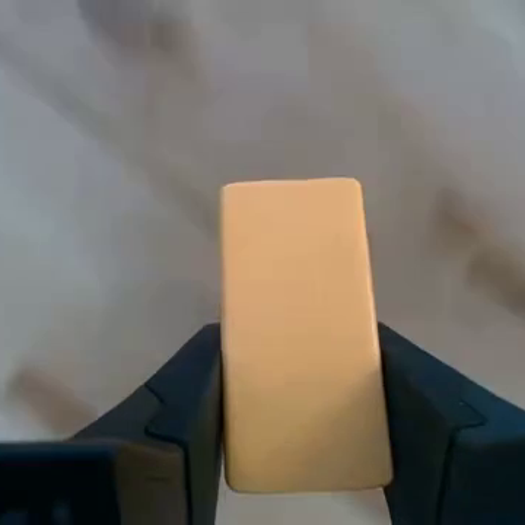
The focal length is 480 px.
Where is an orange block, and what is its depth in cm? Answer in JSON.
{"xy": [299, 334], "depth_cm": 8.4}
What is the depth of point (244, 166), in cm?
12.8
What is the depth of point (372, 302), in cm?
8.6
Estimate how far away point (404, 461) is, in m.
0.07
